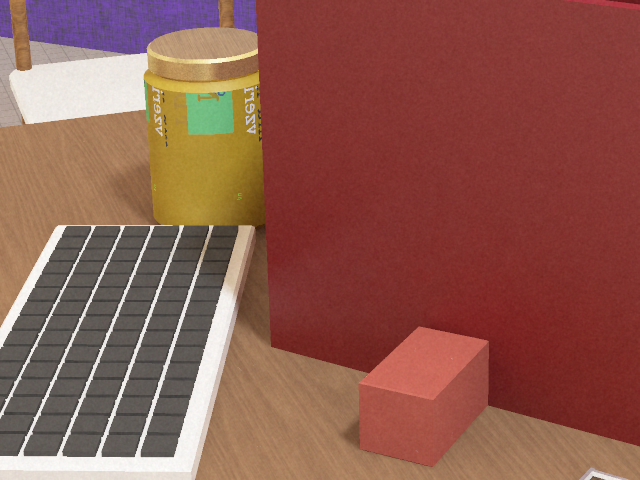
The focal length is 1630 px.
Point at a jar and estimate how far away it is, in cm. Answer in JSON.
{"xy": [205, 128], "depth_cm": 102.9}
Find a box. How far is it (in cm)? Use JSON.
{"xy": [423, 396], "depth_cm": 78.2}
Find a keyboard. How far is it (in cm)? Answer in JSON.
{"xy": [119, 351], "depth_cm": 88.2}
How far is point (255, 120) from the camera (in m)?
1.040
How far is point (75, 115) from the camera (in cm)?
270.5
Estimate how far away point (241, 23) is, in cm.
442.4
